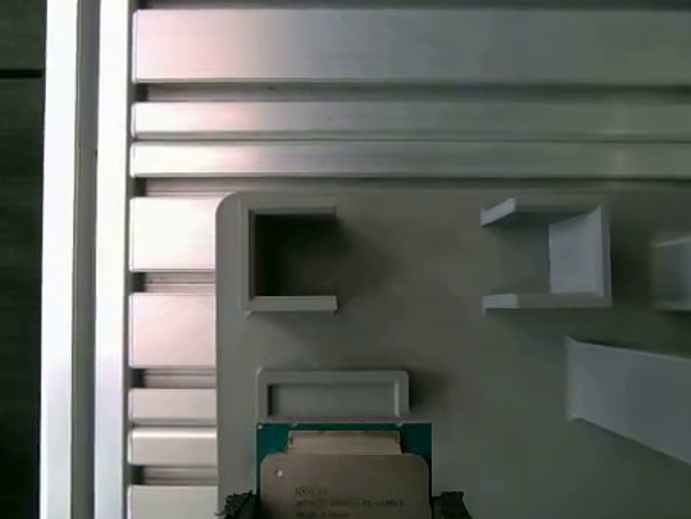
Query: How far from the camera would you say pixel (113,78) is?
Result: 9.9 inches.
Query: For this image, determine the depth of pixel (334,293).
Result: 9.6 inches.
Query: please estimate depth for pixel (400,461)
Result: 5.9 inches.
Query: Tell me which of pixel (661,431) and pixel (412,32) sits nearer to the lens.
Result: Pixel (661,431).
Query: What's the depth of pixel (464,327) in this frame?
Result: 9.7 inches.
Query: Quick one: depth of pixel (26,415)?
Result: 40.7 inches.
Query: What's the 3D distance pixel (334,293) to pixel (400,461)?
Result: 4.0 inches.
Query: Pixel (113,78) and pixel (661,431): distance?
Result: 9.5 inches.
